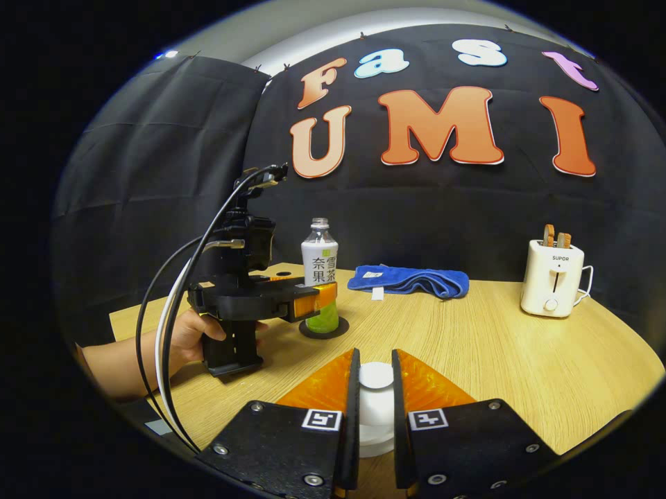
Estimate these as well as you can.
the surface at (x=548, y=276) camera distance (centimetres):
24.4
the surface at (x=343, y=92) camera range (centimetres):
64.8
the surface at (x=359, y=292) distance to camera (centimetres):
53.8
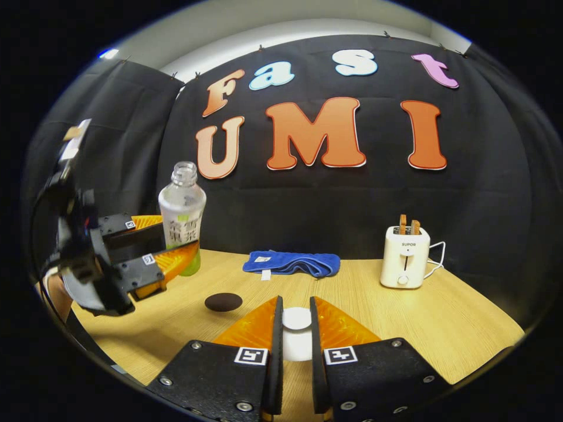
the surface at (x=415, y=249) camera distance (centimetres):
32.7
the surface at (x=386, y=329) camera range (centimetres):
22.1
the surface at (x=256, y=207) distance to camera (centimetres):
71.2
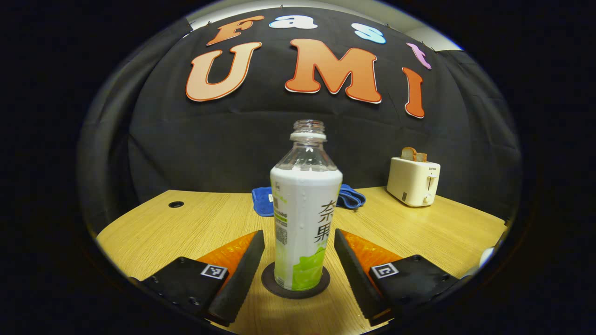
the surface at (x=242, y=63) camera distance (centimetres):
37.5
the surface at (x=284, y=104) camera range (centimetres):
42.7
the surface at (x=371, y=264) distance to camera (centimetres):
7.7
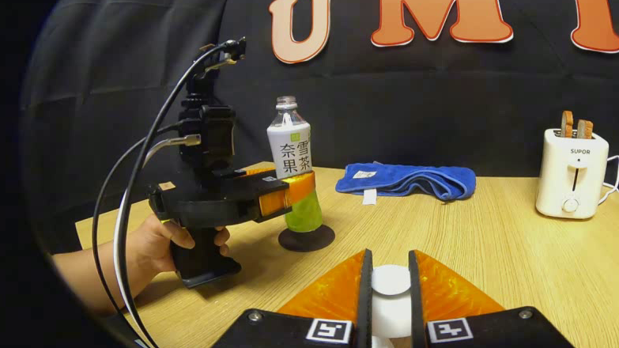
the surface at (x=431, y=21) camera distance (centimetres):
42.9
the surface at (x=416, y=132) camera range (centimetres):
56.0
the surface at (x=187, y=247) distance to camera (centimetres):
21.7
